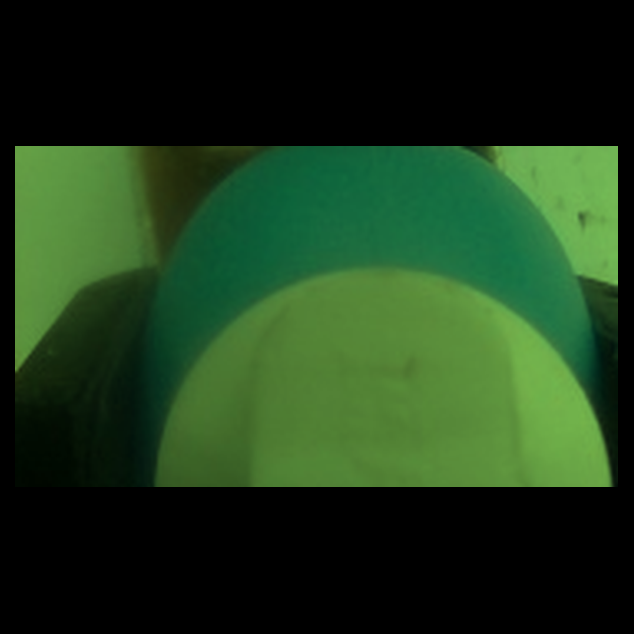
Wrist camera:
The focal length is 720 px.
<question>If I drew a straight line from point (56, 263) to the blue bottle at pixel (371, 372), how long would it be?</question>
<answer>Best guess: 0.351 m.</answer>
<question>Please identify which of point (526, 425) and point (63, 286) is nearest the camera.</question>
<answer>Closer: point (526, 425)</answer>
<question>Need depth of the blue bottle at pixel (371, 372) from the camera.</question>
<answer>Looks like 0.064 m.</answer>
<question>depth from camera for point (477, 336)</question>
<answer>Maybe 0.066 m.</answer>
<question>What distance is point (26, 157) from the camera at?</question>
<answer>Around 0.383 m.</answer>
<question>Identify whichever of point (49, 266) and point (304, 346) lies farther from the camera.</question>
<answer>Probably point (49, 266).</answer>
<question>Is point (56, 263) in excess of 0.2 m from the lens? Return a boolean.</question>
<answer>true</answer>
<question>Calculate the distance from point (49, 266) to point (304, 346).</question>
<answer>I'd say 0.349 m.</answer>
